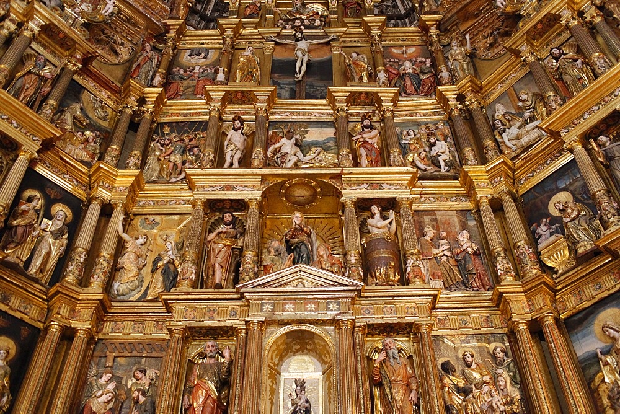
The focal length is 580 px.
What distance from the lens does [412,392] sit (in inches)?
381

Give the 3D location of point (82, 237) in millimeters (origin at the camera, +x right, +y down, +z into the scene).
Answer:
(-4494, 607, 11516)

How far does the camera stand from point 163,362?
34.0ft

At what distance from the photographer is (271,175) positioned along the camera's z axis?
12.9m

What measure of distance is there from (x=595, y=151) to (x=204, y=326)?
25.9 feet

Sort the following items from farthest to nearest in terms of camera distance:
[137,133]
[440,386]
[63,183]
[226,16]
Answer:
[226,16] > [137,133] > [63,183] > [440,386]

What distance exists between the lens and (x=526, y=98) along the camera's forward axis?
44.3ft

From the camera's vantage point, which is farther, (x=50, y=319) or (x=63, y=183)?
(x=63, y=183)

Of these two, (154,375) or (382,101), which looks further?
(382,101)

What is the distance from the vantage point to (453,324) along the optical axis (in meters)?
10.8

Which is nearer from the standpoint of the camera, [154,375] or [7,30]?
[154,375]

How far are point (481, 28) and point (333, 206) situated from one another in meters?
7.20

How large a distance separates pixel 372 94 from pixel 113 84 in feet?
21.7

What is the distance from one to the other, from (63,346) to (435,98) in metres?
10.7

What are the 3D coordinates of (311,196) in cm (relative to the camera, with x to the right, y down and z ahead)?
(4, -25, 1319)

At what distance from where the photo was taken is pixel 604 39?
12.2 metres

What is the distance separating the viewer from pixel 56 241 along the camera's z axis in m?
11.2

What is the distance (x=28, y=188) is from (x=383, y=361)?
24.3 ft

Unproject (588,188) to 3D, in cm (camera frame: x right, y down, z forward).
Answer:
(511, -34, 1068)

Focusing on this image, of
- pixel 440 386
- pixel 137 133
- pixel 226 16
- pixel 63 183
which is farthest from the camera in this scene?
pixel 226 16

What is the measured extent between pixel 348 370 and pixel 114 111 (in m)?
9.06

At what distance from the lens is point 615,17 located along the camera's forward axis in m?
12.3

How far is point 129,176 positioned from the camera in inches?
504
